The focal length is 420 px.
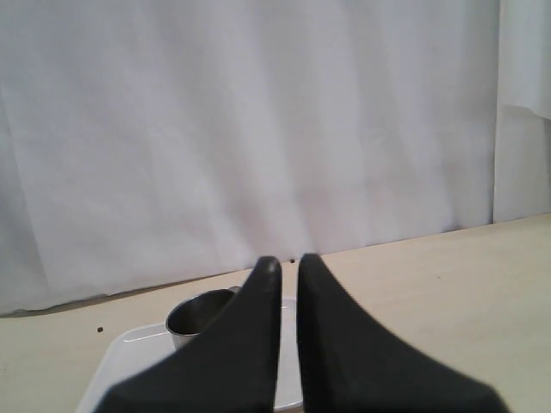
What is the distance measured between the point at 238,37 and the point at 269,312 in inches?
23.98

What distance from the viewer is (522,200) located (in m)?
0.77

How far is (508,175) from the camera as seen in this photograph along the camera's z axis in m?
0.75

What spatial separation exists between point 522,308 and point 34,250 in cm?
71.7

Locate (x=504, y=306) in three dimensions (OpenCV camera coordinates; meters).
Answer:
(0.280, 0.143, 0.521)

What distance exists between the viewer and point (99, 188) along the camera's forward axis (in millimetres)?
684

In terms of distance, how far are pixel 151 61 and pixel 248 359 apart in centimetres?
63.5

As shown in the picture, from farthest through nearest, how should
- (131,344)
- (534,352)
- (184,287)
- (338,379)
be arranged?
(184,287) > (131,344) > (534,352) > (338,379)

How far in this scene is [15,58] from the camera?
0.62 meters

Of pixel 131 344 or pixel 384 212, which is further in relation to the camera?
pixel 384 212

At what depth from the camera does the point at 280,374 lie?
1.541 feet

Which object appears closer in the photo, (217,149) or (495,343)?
(495,343)

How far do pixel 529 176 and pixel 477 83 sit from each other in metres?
0.20

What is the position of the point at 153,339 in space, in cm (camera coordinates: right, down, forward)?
(-16.5, 20.5, 58.2)

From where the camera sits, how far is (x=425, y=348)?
1.562ft

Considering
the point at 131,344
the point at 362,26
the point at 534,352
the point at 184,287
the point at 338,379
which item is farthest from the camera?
the point at 184,287

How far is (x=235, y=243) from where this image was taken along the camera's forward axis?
73.5 cm

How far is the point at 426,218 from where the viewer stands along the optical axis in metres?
0.76

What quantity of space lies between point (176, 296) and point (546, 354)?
509 millimetres

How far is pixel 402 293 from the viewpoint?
1.929 feet

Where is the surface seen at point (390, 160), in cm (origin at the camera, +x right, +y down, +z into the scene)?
(19.5, -4.9, 71.9)

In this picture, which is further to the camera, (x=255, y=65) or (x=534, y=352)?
(x=255, y=65)

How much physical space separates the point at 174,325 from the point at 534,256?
511 millimetres
